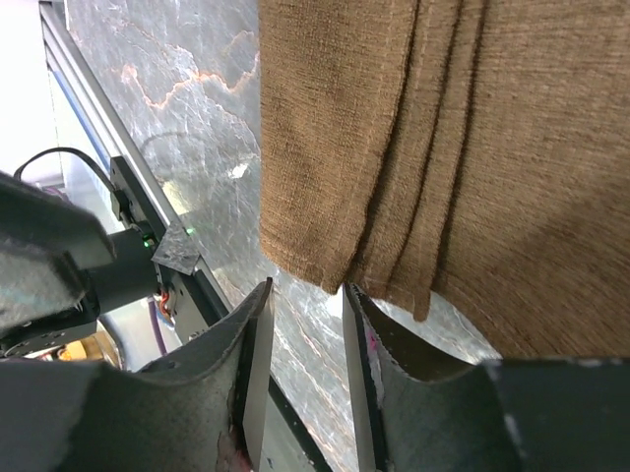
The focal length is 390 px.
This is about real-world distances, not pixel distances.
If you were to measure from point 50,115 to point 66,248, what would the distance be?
557mm

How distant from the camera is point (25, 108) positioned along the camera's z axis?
502mm

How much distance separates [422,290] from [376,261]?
19 millimetres

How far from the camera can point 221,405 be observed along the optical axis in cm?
6.3

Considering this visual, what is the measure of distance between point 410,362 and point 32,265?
7.9 centimetres

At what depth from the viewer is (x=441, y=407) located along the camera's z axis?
0.153 feet

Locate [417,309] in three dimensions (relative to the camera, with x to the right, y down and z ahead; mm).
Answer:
(36, 25, 133)

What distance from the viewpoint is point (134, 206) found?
34.9 centimetres

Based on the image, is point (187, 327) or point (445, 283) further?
point (187, 327)

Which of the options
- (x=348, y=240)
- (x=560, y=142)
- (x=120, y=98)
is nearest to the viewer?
(x=560, y=142)

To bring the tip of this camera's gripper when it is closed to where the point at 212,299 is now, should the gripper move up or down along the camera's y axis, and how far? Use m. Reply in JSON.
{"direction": "down", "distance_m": 0.028}

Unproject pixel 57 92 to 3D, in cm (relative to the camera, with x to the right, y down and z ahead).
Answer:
(-32.1, -18.1, 47.8)

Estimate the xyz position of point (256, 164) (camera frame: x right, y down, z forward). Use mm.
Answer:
(-30, -38, 202)

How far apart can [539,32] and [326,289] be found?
0.344 feet

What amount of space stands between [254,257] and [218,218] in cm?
4.2

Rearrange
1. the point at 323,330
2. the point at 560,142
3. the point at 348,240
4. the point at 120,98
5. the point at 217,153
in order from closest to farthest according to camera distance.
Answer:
the point at 560,142 < the point at 348,240 < the point at 323,330 < the point at 217,153 < the point at 120,98

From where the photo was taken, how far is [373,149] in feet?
0.427

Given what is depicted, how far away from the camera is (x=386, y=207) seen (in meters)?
0.133

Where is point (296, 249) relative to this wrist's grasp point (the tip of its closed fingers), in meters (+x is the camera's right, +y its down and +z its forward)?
(-0.005, -0.016, 0.011)

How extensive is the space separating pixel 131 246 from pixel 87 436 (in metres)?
0.315

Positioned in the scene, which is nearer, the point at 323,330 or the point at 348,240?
the point at 348,240

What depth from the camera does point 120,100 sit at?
0.323 m

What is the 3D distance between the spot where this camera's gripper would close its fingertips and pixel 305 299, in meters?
0.059

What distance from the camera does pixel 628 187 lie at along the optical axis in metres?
0.083

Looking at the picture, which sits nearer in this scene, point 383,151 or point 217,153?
point 383,151

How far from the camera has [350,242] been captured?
5.59 inches

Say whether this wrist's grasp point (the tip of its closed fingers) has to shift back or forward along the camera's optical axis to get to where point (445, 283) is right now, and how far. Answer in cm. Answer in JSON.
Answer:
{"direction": "back", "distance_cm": 2.4}
